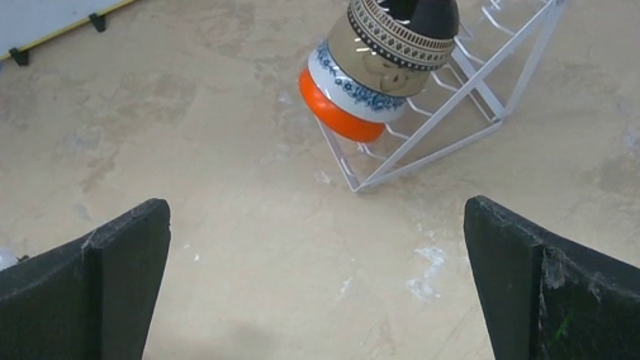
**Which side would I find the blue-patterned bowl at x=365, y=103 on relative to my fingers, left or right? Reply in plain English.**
I'd say right.

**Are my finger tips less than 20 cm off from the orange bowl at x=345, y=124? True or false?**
False

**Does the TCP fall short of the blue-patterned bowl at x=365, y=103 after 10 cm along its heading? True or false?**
True

